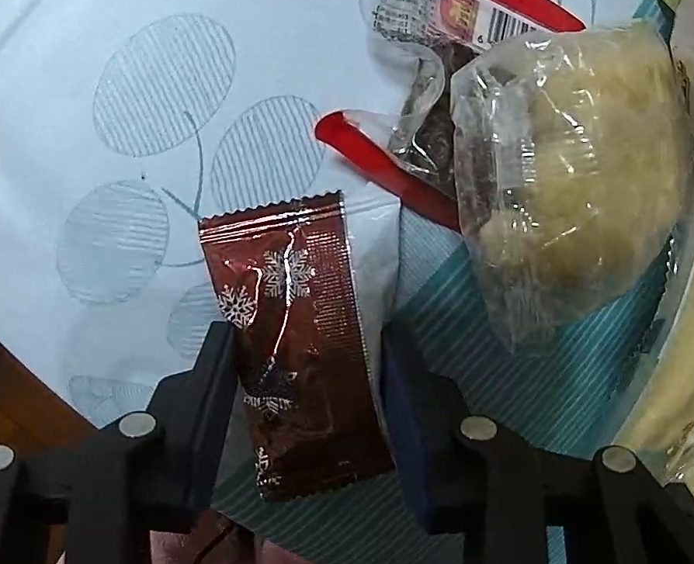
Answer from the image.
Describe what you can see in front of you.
A shiny brown packet with white snowflakes lies between two dark gripper jaws on a pale cloth printed with striped round leaf shapes and a teal striped area. At the upper right are a clear wrapper holding something pale yellow and another clear package with red edges and a barcode. Part of another pale yellow item in a clear wrapper shows at the right edge.
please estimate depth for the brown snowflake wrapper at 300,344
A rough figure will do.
12 centimeters
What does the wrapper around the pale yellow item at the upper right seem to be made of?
It seems to be made of clear plastic.
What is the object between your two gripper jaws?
It is a small, shiny brown sealed packet with white snowflakes on it.
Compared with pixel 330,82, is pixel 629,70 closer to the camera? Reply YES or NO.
YES
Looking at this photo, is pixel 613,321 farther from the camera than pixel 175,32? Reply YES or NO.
YES
